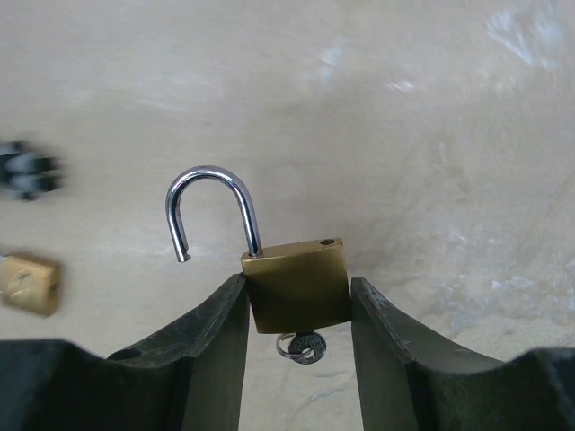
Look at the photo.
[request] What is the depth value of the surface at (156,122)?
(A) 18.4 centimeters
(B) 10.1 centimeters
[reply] (A) 18.4 centimeters
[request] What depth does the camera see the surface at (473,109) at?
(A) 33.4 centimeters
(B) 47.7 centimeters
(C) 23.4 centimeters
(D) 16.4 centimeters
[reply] (D) 16.4 centimeters
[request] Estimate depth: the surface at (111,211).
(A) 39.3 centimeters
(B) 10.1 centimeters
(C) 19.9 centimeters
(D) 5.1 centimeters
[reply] (C) 19.9 centimeters
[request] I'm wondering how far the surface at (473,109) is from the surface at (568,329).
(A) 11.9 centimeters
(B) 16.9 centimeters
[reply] (A) 11.9 centimeters
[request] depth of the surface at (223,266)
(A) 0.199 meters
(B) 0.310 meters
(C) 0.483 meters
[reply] (A) 0.199 meters
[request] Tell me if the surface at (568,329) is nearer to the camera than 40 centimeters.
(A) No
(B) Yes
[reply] (B) Yes
